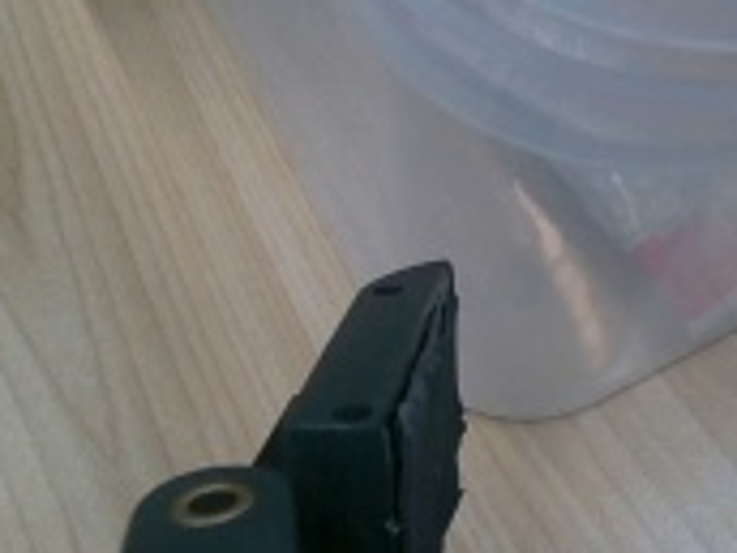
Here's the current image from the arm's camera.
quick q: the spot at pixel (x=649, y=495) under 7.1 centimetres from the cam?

no

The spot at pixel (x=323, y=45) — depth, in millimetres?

214 millimetres

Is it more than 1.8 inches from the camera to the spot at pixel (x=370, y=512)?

yes

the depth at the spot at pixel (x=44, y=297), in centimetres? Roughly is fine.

19 centimetres

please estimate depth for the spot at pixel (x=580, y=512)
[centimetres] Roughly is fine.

16 centimetres

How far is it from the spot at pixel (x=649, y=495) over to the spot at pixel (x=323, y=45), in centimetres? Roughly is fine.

12 centimetres

